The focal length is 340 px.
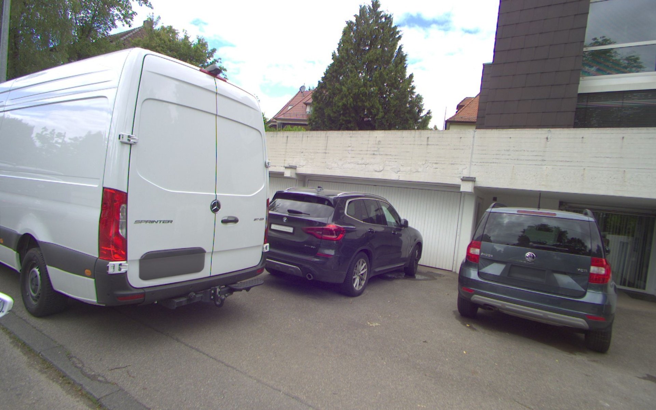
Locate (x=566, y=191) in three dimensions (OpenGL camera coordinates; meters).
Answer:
(5.04, 0.47, -7.16)

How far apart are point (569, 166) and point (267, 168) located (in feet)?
21.5

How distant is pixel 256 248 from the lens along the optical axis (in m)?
4.07

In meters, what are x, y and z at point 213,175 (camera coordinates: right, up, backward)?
(-1.18, 0.37, -3.42)

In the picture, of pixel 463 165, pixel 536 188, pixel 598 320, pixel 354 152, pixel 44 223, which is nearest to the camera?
pixel 44 223

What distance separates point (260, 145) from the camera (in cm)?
406

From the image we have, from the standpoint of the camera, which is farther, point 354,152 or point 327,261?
point 354,152

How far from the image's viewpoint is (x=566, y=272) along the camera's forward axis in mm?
3925

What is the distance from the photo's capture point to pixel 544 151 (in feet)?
24.2

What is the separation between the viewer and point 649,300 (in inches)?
300

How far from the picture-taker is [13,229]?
373 cm

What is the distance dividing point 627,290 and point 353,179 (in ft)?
25.2

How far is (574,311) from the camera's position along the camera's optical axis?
3803mm

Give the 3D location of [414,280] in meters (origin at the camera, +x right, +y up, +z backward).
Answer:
(1.86, -1.39, -7.36)

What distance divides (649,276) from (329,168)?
8.78m

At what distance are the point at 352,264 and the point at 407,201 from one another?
4.92 metres

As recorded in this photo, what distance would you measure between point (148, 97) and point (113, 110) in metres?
0.29

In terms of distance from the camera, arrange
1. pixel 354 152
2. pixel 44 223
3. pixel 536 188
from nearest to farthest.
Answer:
pixel 44 223, pixel 536 188, pixel 354 152

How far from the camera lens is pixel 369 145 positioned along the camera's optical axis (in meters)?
9.51

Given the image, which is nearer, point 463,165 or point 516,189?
point 516,189

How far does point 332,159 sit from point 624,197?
270 inches

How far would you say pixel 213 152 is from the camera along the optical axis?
344cm

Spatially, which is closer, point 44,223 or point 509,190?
point 44,223
